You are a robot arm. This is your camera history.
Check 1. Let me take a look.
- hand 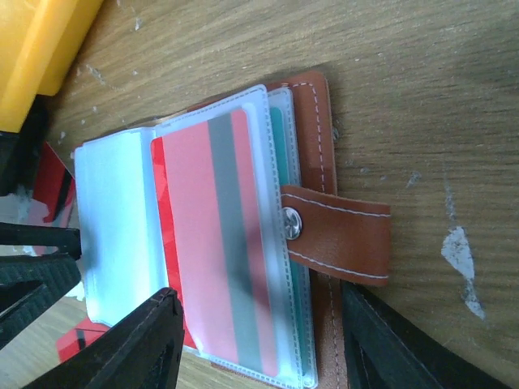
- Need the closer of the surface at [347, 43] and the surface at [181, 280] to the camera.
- The surface at [347, 43]
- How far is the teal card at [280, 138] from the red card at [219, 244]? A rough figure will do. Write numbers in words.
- Four centimetres
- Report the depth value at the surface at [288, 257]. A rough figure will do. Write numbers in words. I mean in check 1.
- Nine centimetres
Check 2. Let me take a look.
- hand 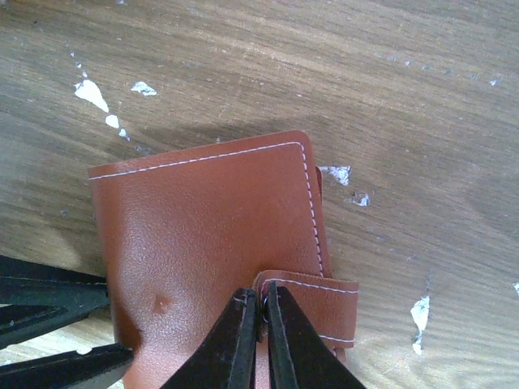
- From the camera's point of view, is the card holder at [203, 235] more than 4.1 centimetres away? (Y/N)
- Y
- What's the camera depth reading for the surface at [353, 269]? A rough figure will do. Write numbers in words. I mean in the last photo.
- Eleven centimetres
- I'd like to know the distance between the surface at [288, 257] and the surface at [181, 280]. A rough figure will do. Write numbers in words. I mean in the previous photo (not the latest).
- Five centimetres
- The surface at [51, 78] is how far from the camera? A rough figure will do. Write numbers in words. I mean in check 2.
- Eleven centimetres
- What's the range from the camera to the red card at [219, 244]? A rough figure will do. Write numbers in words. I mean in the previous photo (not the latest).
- Eleven centimetres
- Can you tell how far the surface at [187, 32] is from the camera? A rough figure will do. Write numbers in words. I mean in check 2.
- Eleven centimetres
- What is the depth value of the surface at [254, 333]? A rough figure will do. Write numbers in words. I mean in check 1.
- Ten centimetres
